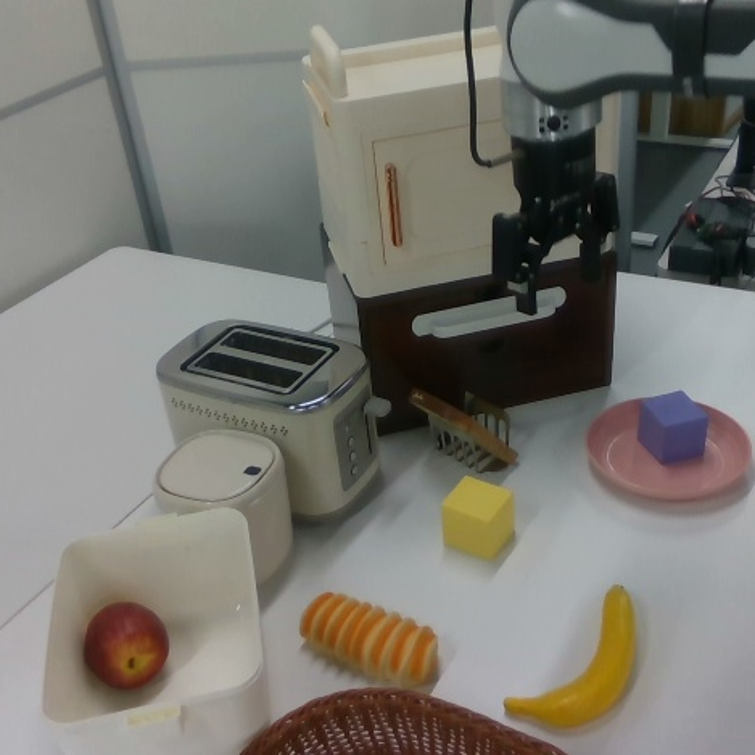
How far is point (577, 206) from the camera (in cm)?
90.8
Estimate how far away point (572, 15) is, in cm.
67.5
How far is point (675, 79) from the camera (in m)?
0.660
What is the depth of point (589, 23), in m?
0.671
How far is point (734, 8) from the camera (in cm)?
62.1
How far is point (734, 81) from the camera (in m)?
0.639
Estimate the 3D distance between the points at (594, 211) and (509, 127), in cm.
15.3
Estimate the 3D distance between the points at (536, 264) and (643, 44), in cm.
27.8
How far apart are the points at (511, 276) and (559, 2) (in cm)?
27.2
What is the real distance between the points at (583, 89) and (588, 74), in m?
0.013
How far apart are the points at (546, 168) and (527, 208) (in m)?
0.046
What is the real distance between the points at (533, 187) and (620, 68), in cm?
20.8
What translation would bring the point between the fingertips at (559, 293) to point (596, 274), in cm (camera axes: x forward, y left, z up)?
1.1, -3.9, 2.0
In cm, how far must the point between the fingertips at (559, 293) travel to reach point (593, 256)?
5.0
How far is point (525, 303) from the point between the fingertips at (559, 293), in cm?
5.6
